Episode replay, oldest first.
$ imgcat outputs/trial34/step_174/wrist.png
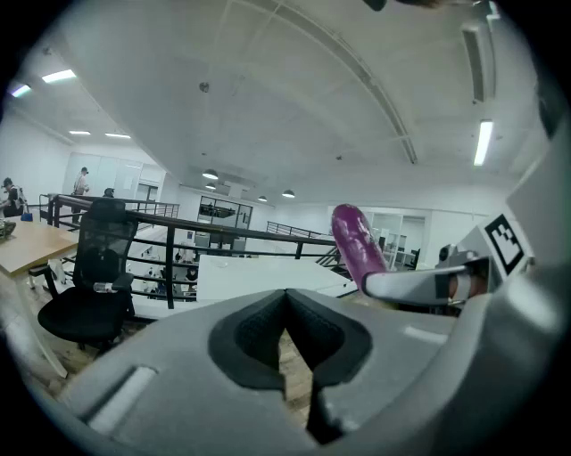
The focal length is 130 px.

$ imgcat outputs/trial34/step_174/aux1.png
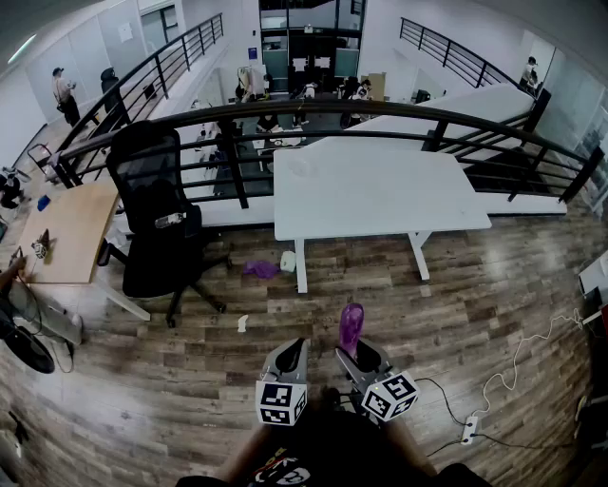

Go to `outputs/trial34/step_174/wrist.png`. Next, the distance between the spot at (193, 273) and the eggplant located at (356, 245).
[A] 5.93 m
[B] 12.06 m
[A] 5.93 m
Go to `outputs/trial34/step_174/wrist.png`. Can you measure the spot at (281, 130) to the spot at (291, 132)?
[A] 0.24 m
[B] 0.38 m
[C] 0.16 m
[A] 0.24 m
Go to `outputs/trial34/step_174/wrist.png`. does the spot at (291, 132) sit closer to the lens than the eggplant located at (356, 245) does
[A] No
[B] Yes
[A] No
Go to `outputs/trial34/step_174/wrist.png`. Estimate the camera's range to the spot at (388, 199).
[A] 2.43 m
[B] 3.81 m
[B] 3.81 m
